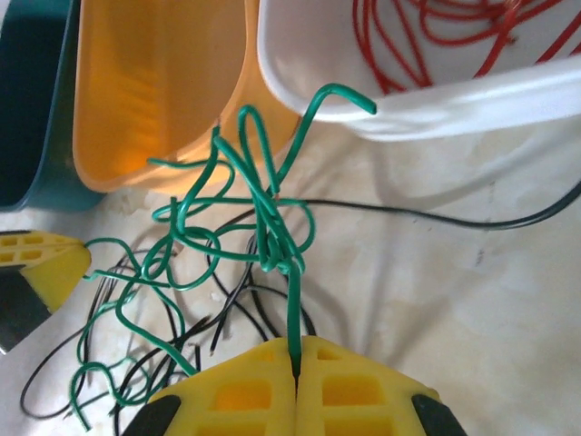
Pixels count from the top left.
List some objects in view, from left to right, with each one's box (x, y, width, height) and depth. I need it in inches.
dark teal plastic bin: [0, 0, 103, 212]; 15.5 in
black wire: [19, 250, 158, 171]; 12.3 in
orange plastic bin: [74, 0, 224, 193]; 12.1 in
black wire: [113, 316, 97, 120]; 9.6 in
black wire: [205, 222, 63, 132]; 9.1 in
black wire: [244, 284, 73, 52]; 7.8 in
black wire: [247, 233, 34, 105]; 9.1 in
white plastic bin: [258, 0, 323, 141]; 7.1 in
red wire: [352, 0, 54, 94]; 7.6 in
red wire: [371, 0, 60, 87]; 7.1 in
red wire: [409, 0, 96, 22]; 7.0 in
red wire: [419, 0, 144, 46]; 6.2 in
red wire: [475, 0, 45, 77]; 6.4 in
red wire: [537, 12, 44, 52]; 5.8 in

